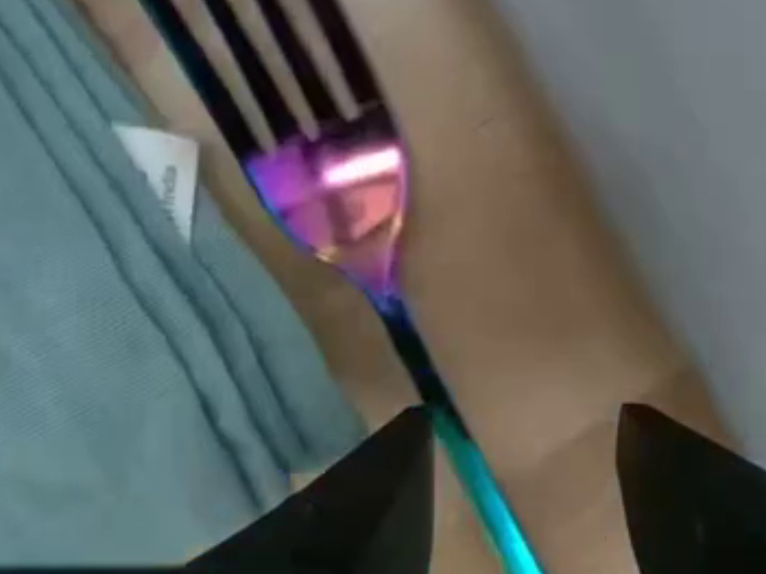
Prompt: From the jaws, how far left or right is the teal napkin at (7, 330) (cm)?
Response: Close to 8.6 cm to the left.

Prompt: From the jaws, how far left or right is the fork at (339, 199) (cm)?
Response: Close to 3.0 cm to the left.

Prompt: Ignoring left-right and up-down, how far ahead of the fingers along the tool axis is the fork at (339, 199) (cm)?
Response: Approx. 1.3 cm.

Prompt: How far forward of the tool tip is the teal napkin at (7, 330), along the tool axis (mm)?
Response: Something like 10 mm.

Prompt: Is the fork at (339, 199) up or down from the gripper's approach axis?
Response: The gripper should go up.

